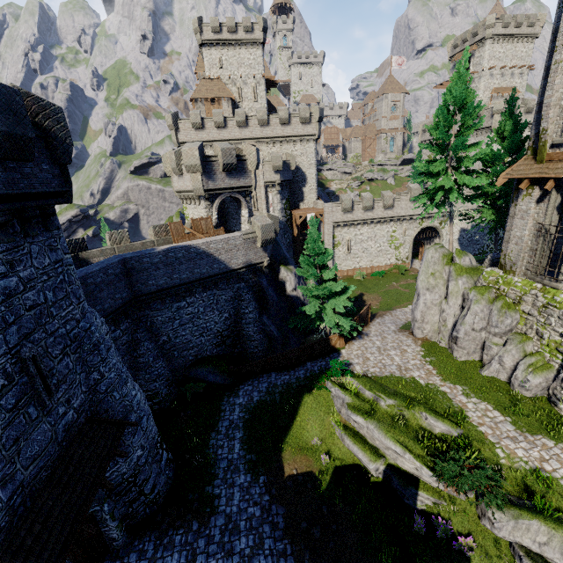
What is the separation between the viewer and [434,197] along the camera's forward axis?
2127 cm

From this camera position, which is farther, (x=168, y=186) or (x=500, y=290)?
(x=168, y=186)

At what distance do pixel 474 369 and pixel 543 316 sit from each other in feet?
15.1

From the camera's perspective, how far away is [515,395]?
15.0m

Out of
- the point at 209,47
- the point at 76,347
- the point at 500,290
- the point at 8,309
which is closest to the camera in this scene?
the point at 8,309

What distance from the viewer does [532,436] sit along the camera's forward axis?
1269 cm

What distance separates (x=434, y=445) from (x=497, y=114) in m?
54.7

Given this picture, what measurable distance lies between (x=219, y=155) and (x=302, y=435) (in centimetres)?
2130

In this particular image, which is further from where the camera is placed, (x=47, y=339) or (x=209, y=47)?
(x=209, y=47)

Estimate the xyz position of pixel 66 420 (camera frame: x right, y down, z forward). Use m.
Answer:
(-7.28, 4.72, 9.53)

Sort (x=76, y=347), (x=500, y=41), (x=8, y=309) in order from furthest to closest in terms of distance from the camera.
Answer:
(x=500, y=41), (x=76, y=347), (x=8, y=309)

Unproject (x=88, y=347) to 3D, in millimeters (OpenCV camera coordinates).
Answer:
(-7545, 2595, 11000)

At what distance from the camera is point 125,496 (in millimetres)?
12227

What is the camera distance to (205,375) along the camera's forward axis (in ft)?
69.9

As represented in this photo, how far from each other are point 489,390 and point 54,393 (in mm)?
19943

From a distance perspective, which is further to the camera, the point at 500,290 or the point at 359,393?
the point at 500,290

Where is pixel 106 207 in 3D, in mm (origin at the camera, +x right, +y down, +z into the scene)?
(-47810, -20250, 76688)

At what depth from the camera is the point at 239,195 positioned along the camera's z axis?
83.5 feet

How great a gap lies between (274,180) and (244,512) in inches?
1392

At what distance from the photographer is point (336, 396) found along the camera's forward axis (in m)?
16.7

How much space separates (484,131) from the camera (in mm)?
48375

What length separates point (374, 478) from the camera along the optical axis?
13648 mm

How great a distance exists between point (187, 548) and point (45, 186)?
49.2 ft
